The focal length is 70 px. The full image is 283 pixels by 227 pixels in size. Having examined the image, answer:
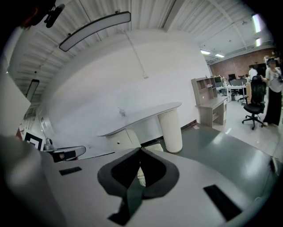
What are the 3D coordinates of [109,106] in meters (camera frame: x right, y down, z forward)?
(-0.574, -0.141, 1.104)

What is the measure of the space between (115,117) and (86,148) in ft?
3.639

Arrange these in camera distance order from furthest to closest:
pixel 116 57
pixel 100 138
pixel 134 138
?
1. pixel 100 138
2. pixel 116 57
3. pixel 134 138

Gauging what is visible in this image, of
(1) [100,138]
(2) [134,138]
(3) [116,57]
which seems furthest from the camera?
(1) [100,138]

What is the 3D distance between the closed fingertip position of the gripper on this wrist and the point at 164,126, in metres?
0.806

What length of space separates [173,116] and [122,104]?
0.827m

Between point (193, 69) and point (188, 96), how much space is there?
67.8 centimetres

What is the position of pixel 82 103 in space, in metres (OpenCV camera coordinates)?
(-1.158, -0.199, 1.038)

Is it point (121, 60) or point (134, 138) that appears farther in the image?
point (121, 60)

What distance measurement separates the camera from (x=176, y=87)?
1.165m

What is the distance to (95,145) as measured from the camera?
120.3 centimetres

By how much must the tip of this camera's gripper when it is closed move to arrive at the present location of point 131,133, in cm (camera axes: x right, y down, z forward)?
(-12.1, 19.1, 68.7)

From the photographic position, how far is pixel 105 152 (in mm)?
1255

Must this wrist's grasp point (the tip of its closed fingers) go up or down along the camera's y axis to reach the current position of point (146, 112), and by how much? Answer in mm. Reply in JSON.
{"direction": "up", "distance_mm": 77}

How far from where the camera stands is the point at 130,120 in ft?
2.486

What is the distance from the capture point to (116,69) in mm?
1013

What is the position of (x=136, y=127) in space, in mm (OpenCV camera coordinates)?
(-104, 248, 1229)

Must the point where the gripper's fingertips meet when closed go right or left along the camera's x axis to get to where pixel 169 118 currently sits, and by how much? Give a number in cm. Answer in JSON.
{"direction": "right", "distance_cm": 34.6}

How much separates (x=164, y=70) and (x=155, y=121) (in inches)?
39.31

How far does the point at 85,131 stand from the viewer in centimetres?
113.1

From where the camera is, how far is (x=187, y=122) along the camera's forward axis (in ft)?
4.372

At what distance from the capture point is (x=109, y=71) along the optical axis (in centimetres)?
100.3

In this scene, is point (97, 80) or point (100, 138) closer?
point (97, 80)

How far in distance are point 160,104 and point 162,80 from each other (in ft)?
1.465

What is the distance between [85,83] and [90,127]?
0.849 metres

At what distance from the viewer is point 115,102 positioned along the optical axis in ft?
3.622
